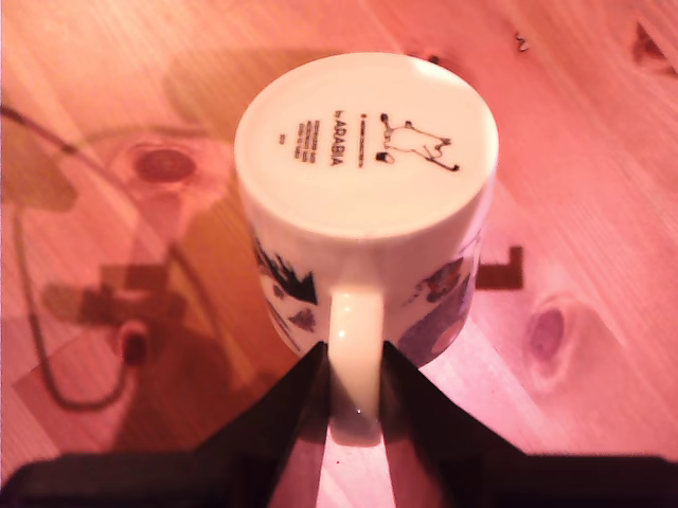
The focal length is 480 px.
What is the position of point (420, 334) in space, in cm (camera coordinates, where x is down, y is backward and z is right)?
(2.6, -15.1, 2.3)

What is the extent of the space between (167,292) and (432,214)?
0.150 meters

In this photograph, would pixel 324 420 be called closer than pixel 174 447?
Yes

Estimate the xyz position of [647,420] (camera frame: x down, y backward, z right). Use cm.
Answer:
(7.5, -21.6, 13.5)

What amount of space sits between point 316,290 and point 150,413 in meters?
0.138

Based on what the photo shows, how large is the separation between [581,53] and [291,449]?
0.713 feet

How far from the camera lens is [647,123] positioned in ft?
0.714

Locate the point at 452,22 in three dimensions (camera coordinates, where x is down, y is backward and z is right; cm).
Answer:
(-10.5, -22.0, 4.9)

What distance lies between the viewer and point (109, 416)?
0.219 meters

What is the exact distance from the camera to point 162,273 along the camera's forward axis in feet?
0.721

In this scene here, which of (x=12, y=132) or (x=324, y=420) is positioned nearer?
(x=324, y=420)

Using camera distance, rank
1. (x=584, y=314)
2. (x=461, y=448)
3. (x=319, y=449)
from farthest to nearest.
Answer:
(x=584, y=314), (x=319, y=449), (x=461, y=448)

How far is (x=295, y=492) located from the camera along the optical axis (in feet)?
0.291

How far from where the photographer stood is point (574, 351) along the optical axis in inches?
8.54

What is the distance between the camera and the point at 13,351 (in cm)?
22.0

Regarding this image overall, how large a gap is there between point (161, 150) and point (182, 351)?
9.2 cm

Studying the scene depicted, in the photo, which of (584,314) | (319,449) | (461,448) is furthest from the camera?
(584,314)

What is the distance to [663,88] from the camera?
21.8cm

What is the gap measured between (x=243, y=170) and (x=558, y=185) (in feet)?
0.517

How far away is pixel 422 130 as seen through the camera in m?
0.124

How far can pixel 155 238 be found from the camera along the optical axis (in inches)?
8.66

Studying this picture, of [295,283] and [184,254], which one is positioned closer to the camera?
[295,283]

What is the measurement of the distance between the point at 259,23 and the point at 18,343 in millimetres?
182
